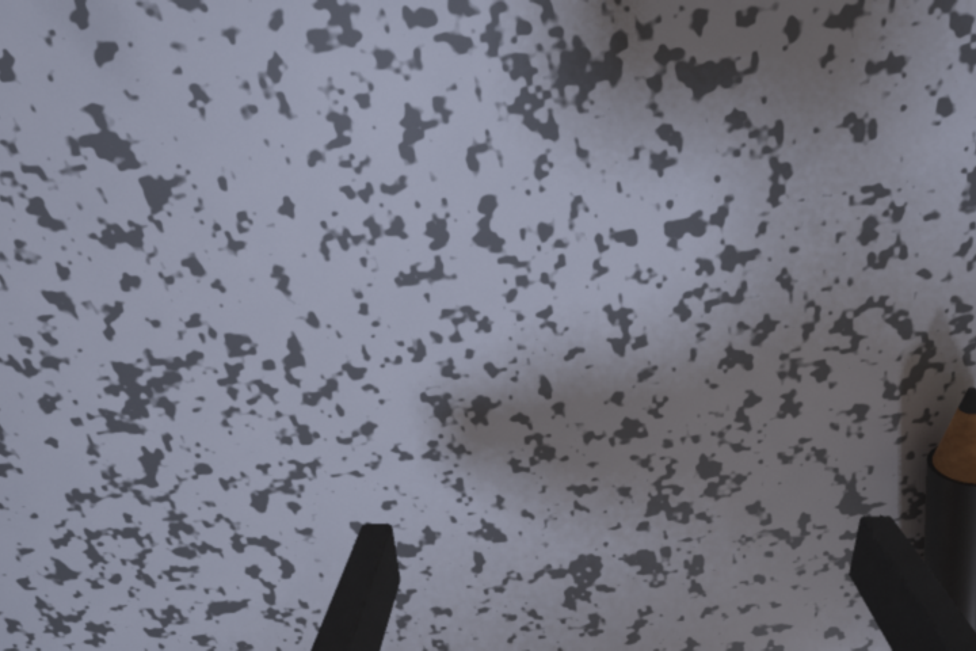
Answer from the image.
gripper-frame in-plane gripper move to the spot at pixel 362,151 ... left by 5.0cm, up by 6.1cm
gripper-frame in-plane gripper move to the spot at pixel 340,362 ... left by 6.1cm, up by 1.5cm
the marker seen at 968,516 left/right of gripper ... right
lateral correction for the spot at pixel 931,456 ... right
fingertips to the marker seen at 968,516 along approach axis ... 3.2cm
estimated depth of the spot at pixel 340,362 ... 14.5cm
